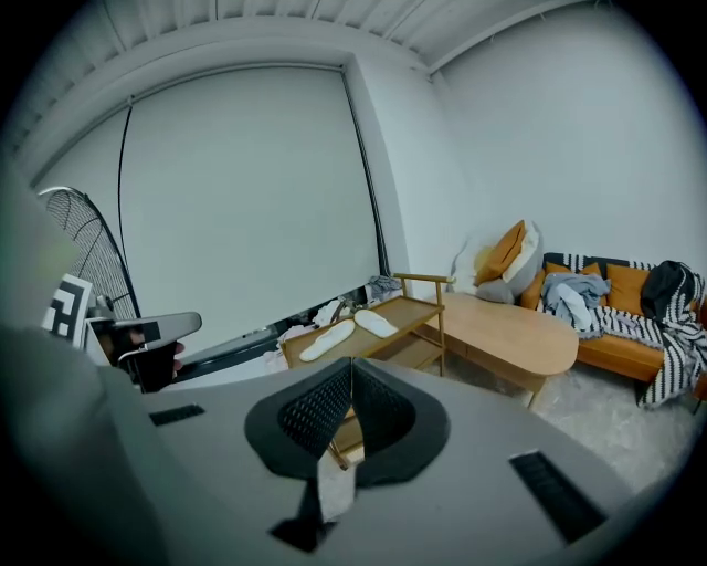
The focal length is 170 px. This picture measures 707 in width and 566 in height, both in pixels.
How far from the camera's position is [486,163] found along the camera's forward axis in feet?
3.708

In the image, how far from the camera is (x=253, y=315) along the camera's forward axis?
3.011 ft

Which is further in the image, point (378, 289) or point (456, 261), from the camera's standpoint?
point (456, 261)

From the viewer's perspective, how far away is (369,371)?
0.277 feet

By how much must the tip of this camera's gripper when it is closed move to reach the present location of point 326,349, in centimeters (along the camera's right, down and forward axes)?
(-10.0, 19.9, 47.3)

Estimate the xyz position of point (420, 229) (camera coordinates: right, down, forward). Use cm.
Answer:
(46.3, -36.9, 112.6)

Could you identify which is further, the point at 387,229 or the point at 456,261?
the point at 456,261

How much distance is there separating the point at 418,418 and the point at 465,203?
191.2 centimetres

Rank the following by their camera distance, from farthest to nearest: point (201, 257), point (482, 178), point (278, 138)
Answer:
point (482, 178)
point (278, 138)
point (201, 257)

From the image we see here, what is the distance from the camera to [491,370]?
58.6 centimetres

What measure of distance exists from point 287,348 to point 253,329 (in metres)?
0.490

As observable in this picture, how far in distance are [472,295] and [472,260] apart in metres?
0.387

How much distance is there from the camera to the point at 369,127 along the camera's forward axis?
963 millimetres

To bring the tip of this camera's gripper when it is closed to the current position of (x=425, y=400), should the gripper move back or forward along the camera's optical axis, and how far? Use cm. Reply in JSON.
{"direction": "back", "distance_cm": 4.9}

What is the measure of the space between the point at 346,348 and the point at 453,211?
4.752 feet

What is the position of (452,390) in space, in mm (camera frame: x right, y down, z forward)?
(45, 52, 63)

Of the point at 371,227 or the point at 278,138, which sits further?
the point at 371,227

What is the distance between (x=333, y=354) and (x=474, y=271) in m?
1.327

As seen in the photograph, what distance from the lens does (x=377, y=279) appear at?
4.025 feet

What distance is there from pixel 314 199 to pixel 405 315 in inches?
35.23

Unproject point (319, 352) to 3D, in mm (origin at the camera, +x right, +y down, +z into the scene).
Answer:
(-129, 255, 564)

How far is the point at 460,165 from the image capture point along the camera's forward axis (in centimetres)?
131.8

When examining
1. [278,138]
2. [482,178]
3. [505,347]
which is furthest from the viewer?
[482,178]

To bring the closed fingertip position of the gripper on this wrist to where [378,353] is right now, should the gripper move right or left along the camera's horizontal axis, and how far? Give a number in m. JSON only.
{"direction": "right", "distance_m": 0.125}

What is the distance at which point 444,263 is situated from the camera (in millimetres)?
1320

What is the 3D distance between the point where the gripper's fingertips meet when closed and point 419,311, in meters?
0.658

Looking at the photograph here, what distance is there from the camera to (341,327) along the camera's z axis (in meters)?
0.692
